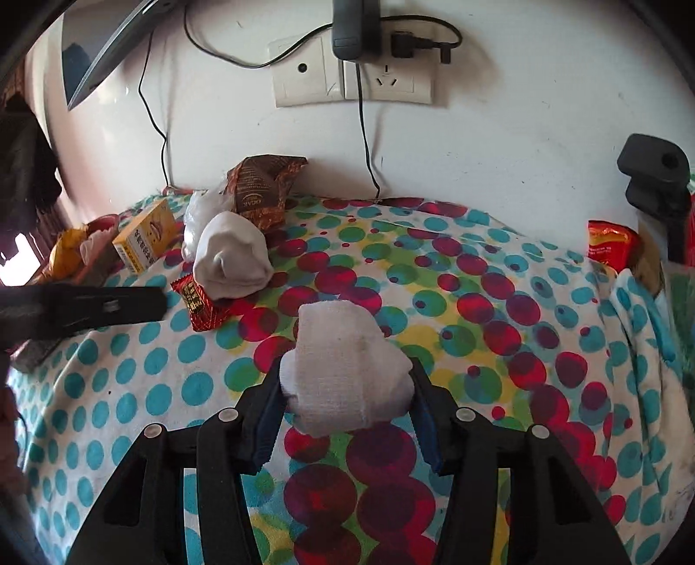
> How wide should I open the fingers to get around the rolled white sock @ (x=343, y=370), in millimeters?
It measures about 48 millimeters.
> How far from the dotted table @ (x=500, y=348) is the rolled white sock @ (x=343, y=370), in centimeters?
Close to 11.6 centimeters.
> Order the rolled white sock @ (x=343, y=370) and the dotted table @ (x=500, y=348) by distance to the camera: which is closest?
The rolled white sock is closer to the camera.
